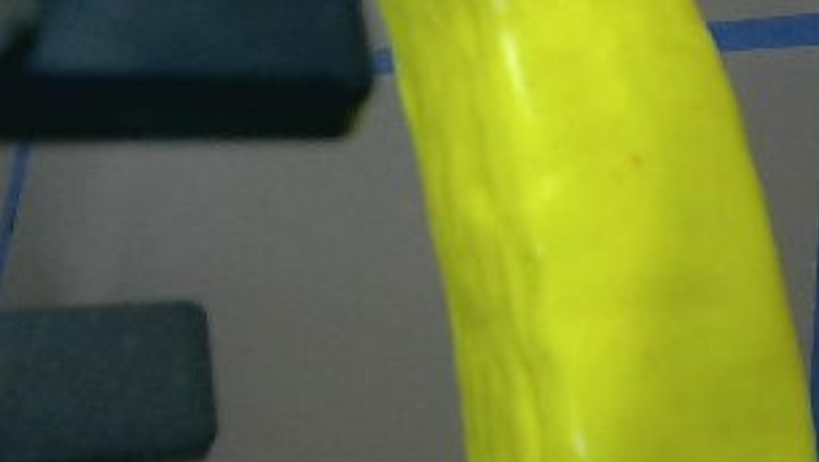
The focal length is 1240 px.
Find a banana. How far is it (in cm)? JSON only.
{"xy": [640, 441], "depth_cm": 10.6}
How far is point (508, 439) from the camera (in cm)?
11.3
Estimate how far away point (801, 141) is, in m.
0.366
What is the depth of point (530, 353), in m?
0.109
